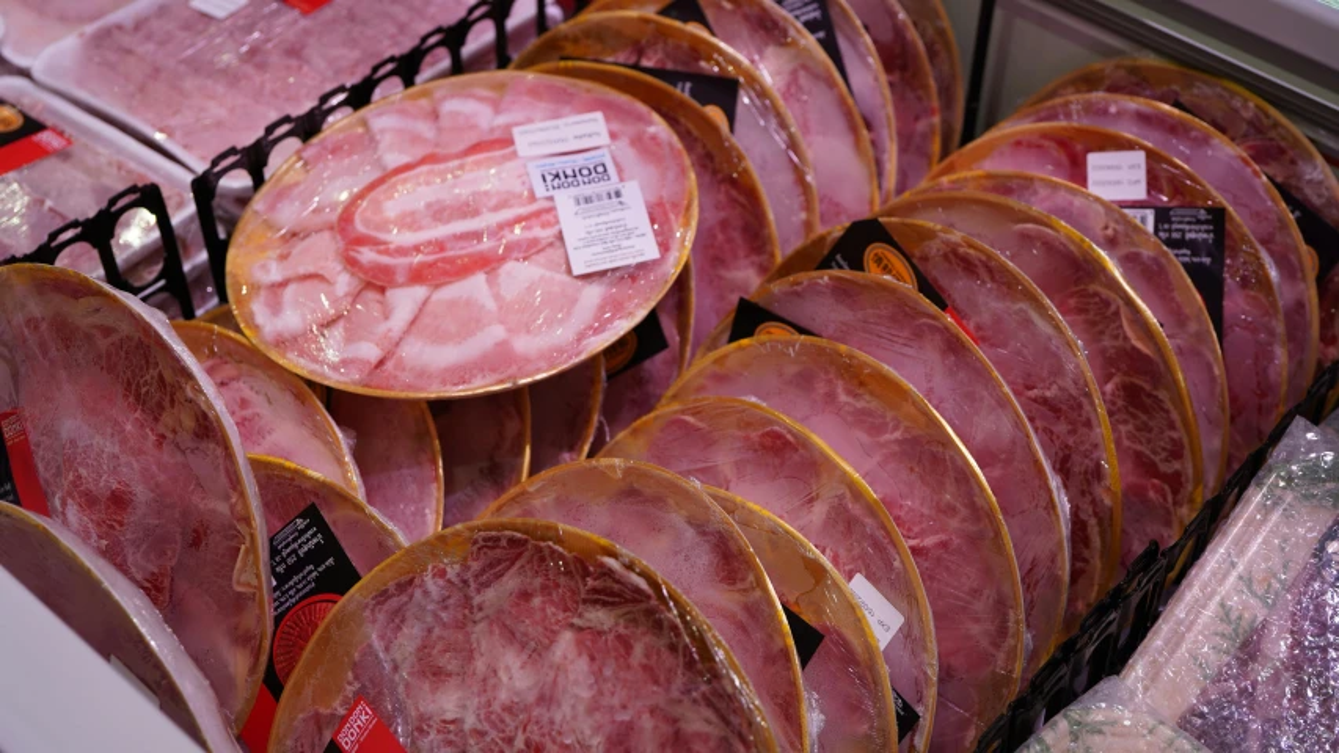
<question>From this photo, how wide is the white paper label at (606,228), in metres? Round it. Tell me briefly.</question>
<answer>The estimated width of the white paper label at (606,228) is 0.05 metres.</answer>
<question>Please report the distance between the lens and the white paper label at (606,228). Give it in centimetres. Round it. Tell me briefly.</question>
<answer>In this image, the depth of the white paper label at (606,228) is roughly 97 centimetres.</answer>
